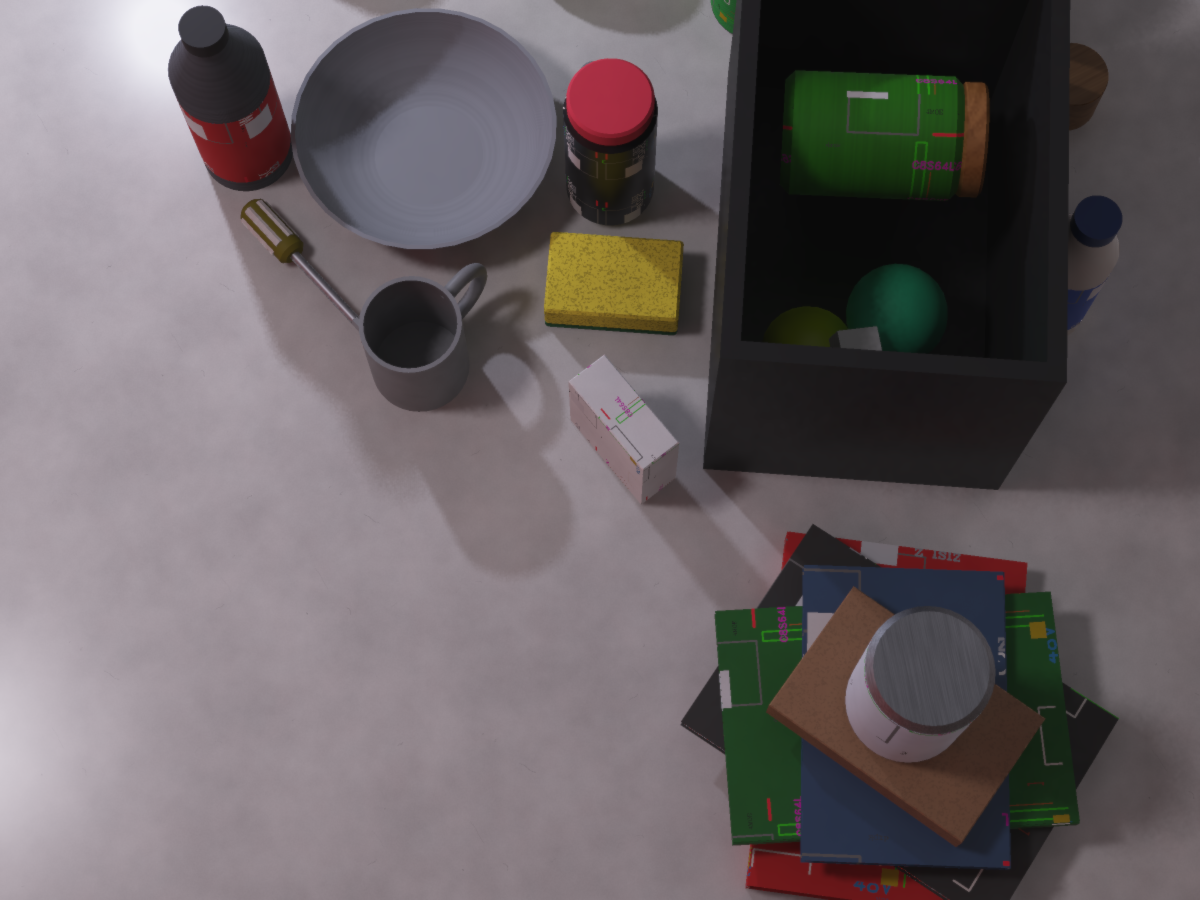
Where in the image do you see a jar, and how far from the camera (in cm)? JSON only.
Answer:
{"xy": [883, 136], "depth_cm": 127.4}

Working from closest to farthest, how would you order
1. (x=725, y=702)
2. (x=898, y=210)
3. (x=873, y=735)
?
(x=873, y=735) < (x=725, y=702) < (x=898, y=210)

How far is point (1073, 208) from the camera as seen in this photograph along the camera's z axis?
1.464 meters

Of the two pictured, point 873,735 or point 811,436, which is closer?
point 873,735

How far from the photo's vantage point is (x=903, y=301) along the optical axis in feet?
4.403

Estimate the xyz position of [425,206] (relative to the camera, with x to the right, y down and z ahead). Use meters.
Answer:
(-0.123, -0.172, 1.461)

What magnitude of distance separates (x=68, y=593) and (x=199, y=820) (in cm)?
17.8

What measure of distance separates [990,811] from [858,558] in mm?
184

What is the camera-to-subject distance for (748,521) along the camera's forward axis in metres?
1.396

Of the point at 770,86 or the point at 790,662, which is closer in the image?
the point at 790,662

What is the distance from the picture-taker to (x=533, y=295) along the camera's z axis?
4.743 feet

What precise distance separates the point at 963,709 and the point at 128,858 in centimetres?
54.5

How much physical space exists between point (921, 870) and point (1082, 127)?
547 millimetres

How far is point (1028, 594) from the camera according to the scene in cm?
133.6

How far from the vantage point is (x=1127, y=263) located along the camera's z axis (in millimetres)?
1451

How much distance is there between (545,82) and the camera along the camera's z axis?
1440mm

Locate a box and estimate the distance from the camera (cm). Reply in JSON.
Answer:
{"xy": [623, 429], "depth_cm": 133.1}

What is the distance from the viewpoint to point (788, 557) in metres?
1.368

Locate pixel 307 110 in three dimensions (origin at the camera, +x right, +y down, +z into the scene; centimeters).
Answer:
(-20.4, -23.7, 144.5)
